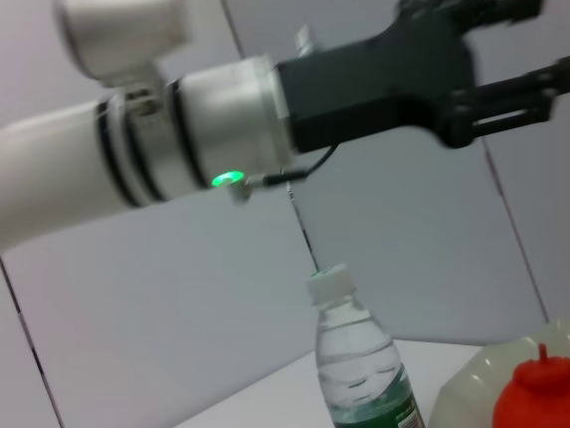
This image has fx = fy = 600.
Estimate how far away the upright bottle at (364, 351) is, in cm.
42.0
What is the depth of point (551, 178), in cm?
55.3
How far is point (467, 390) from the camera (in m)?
0.470
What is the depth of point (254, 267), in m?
0.904
